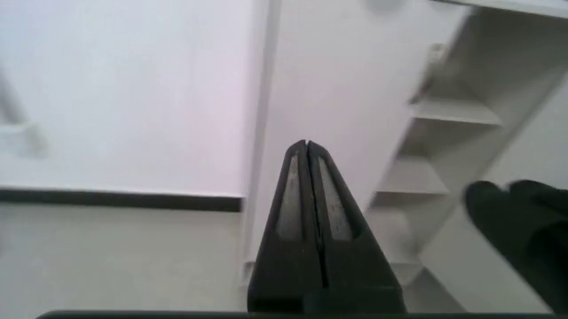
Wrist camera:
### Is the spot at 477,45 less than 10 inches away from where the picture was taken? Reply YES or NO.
NO

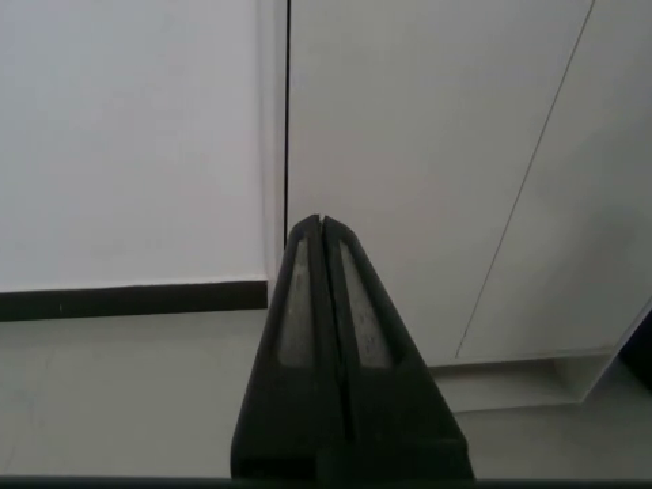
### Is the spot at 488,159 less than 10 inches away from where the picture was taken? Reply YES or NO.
NO

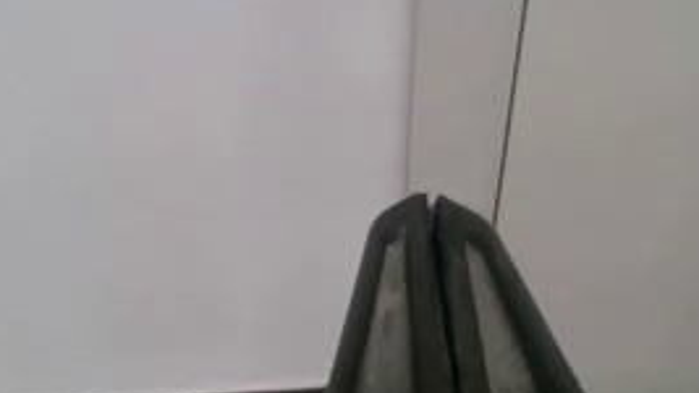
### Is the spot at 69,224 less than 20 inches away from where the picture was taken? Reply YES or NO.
NO

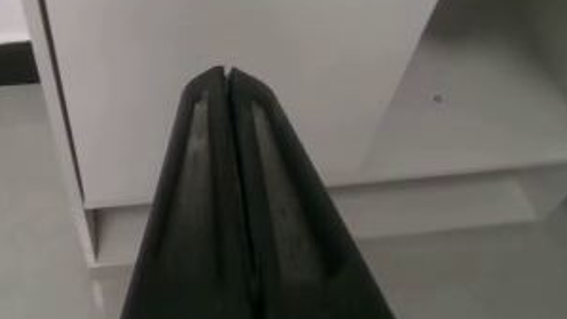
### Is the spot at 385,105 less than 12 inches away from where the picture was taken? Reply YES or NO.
NO

